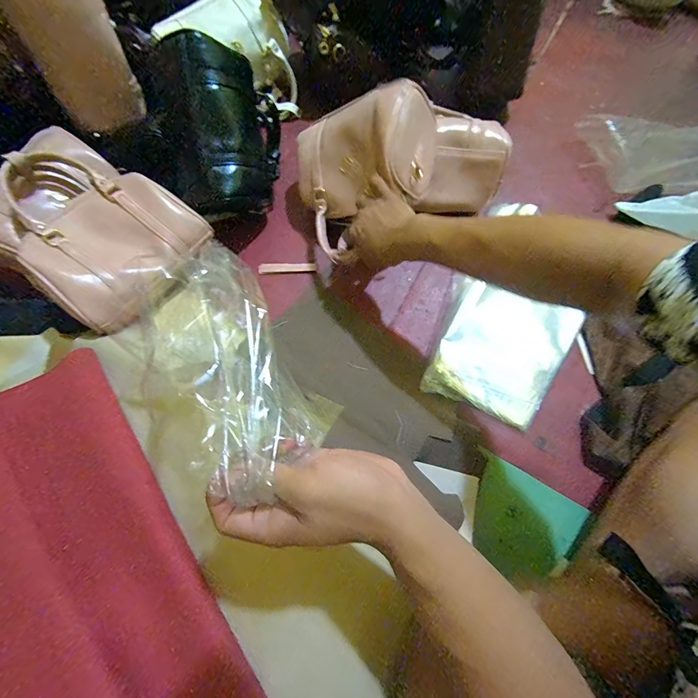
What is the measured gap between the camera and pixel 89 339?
18.77 inches

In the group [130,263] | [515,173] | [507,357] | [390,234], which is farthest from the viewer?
[515,173]

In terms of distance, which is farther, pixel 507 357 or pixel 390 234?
pixel 507 357

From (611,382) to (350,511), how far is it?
528 millimetres

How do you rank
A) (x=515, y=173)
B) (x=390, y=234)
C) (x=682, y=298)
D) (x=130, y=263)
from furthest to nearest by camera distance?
1. (x=515, y=173)
2. (x=130, y=263)
3. (x=390, y=234)
4. (x=682, y=298)

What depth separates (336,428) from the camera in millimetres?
438

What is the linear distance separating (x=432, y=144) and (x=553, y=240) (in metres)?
0.33

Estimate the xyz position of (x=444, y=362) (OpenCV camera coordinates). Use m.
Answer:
(0.152, 0.021, 0.543)

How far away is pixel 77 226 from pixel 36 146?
0.21 metres

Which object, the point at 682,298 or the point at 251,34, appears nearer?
the point at 682,298

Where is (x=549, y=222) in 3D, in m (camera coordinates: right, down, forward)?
(0.183, -0.115, 0.310)

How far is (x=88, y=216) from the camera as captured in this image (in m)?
0.48

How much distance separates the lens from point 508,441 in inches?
20.55

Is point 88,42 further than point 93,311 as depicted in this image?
Yes

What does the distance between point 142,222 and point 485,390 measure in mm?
567

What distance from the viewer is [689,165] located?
2.441ft

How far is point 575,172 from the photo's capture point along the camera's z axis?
73.4 cm

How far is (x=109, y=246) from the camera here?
1.555 feet

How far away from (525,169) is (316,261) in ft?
1.81

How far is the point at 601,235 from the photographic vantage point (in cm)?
28.7

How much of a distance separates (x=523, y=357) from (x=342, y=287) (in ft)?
1.05

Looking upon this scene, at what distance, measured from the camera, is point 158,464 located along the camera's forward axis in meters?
0.40

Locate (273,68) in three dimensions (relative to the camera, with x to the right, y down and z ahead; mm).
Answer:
(-156, -580, 704)
